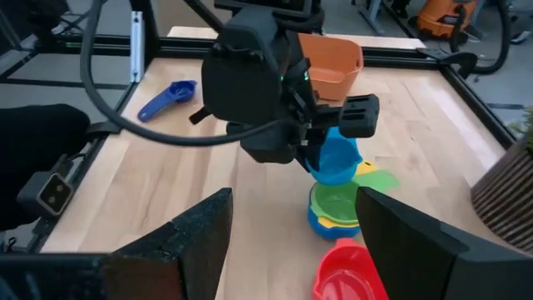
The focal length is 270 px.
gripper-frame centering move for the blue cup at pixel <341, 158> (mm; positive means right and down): (74, 66)
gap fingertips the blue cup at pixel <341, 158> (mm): 224
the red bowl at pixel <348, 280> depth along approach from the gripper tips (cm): 14.4
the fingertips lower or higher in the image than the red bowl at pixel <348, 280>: higher
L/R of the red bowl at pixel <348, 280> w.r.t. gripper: right
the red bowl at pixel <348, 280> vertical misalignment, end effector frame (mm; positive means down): 195
